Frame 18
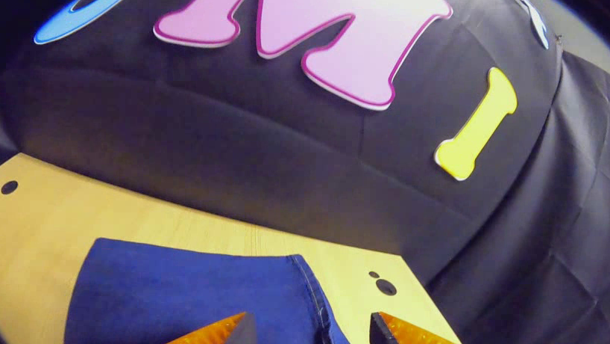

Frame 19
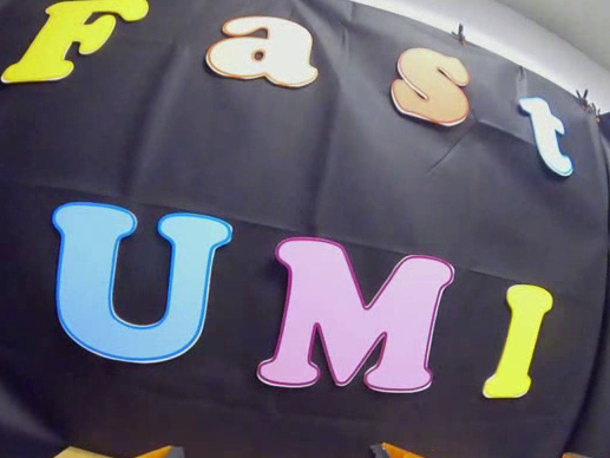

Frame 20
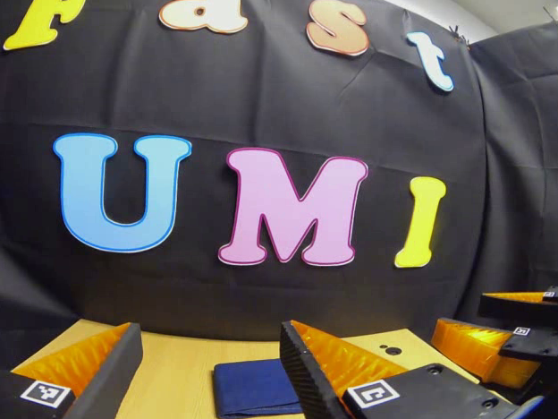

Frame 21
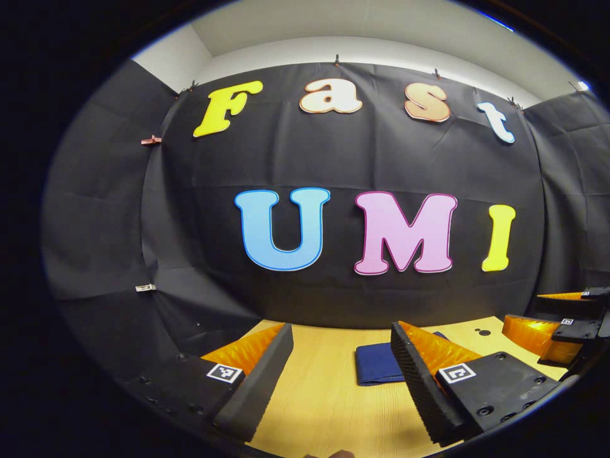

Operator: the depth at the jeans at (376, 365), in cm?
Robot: 45.9 cm
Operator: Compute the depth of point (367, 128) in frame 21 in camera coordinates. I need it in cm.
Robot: 58.9 cm
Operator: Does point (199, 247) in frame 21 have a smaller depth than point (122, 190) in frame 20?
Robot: no
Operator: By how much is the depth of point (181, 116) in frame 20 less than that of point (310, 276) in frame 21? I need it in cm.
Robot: 11.6 cm
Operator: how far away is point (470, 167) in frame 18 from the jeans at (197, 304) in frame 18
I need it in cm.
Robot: 50.8 cm
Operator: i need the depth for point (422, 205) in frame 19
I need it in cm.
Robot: 70.7 cm
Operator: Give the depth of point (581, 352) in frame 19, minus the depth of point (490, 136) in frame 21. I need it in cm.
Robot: 27.5 cm
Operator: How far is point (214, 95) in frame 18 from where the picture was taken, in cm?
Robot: 28.3 cm
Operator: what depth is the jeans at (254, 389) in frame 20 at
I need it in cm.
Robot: 52.7 cm
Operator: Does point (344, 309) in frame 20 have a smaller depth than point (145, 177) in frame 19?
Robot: no
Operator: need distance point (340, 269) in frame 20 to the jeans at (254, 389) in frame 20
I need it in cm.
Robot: 40.0 cm
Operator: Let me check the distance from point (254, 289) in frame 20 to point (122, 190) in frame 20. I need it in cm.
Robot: 43.3 cm
